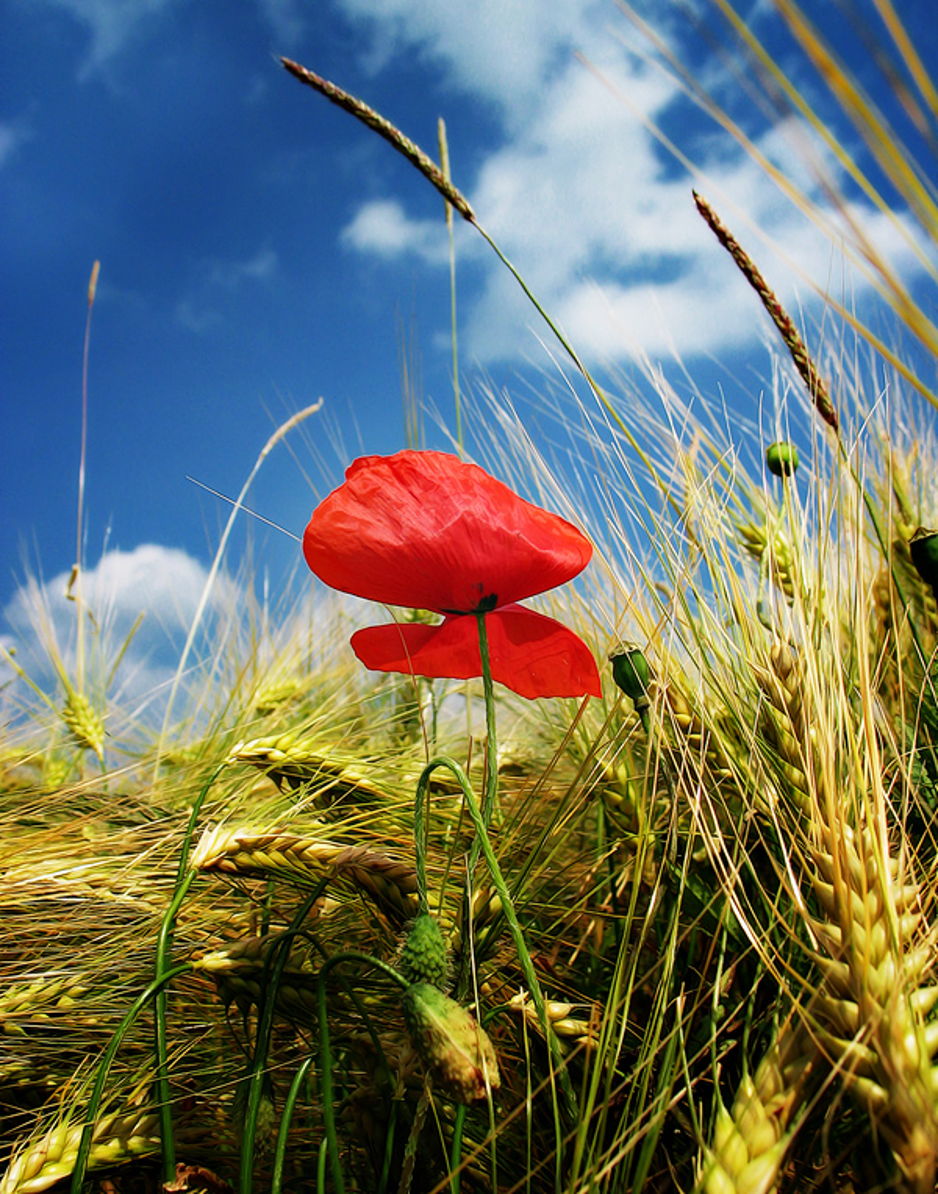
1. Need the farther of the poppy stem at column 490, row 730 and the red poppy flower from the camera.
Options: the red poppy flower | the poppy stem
the red poppy flower
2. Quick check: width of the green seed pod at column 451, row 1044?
0.4 inches
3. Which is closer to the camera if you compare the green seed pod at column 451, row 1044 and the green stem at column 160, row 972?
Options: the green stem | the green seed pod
the green seed pod
